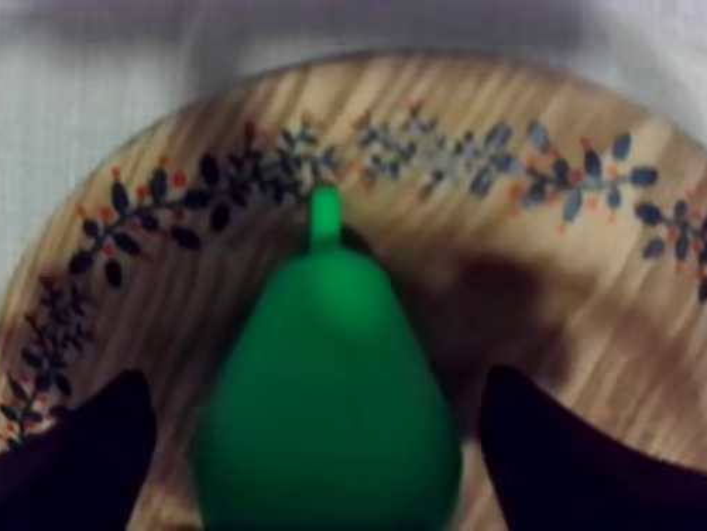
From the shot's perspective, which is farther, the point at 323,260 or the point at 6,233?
the point at 6,233

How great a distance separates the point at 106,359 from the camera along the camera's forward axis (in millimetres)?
141

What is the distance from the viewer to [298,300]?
0.358ft

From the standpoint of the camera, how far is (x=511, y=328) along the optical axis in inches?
5.60

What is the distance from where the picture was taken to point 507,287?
13.8cm

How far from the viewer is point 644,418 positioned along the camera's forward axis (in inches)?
5.84

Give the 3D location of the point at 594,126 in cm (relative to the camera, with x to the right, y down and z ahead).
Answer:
(5.9, -3.4, 12.1)

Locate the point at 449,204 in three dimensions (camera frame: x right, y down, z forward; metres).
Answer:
(0.023, -0.015, 0.130)

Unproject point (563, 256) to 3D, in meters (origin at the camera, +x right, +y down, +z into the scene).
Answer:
(0.054, -0.002, 0.134)

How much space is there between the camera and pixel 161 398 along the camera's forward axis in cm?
14.6

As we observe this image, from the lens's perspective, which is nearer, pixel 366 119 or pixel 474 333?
pixel 366 119

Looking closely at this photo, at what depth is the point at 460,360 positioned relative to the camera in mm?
146

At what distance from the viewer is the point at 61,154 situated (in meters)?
0.130

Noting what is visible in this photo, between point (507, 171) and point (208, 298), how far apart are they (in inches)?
3.18

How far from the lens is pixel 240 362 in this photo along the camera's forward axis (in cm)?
11.1

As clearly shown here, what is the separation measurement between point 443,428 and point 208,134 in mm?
85

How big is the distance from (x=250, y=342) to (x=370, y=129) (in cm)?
5.5

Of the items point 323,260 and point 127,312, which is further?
point 127,312

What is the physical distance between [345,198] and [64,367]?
0.094m

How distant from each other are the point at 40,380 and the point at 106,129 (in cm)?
7.6

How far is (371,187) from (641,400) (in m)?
0.104
